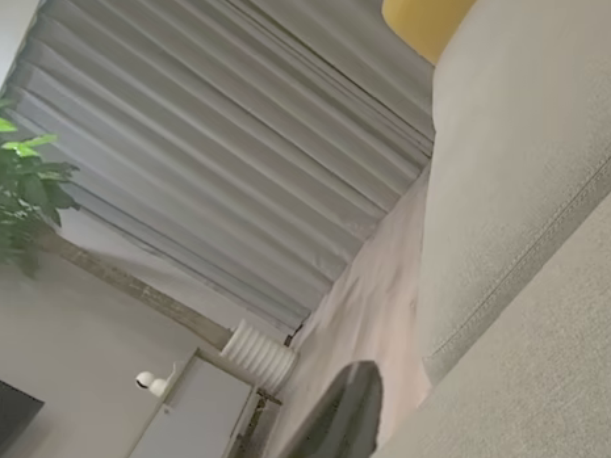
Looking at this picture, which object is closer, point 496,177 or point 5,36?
point 496,177

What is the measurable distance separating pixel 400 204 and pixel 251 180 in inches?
35.30

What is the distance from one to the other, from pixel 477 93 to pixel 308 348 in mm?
2657

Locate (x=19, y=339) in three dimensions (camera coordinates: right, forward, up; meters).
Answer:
(-1.250, 3.335, -0.517)

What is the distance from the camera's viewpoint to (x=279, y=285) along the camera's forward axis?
4.335 meters

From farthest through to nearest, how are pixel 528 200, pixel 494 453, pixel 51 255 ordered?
1. pixel 51 255
2. pixel 528 200
3. pixel 494 453

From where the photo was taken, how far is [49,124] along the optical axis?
167.14 inches

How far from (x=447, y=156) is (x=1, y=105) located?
372.7 centimetres

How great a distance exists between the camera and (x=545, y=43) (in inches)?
34.58

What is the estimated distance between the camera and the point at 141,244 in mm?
4345

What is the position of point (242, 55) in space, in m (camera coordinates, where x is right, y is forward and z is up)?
(-0.302, 3.879, 0.912)

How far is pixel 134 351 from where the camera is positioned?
3.606 m

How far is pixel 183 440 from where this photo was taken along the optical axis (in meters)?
2.820

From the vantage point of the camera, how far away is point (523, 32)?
3.664ft

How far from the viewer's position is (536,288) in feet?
1.321

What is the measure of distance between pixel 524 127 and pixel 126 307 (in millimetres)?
3387

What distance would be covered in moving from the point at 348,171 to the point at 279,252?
27.51 inches

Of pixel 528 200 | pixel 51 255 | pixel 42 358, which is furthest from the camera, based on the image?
pixel 51 255

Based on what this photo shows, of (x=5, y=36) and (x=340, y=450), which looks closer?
(x=340, y=450)

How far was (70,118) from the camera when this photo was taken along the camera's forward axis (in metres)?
4.208

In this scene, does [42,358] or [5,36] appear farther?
[5,36]

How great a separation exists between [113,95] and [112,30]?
33.6 cm

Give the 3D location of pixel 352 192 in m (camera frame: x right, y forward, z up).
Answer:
(0.282, 4.008, 0.218)
